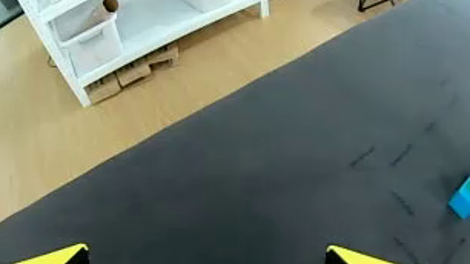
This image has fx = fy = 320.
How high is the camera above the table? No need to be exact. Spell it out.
thirty-three centimetres
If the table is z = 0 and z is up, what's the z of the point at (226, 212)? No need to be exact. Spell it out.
zero centimetres
